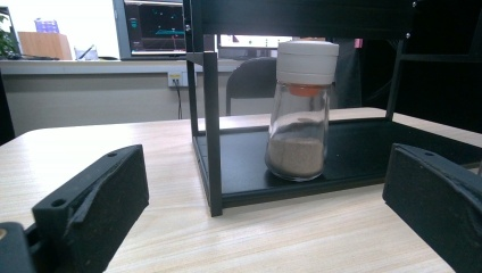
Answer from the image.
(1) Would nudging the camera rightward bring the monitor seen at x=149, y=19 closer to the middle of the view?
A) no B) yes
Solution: A
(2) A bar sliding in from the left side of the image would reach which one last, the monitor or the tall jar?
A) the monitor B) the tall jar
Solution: B
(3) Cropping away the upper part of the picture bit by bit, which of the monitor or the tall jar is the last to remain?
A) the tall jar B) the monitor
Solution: A
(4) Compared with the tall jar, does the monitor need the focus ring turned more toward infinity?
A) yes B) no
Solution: A
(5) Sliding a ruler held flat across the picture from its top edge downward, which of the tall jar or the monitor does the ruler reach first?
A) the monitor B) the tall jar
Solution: A
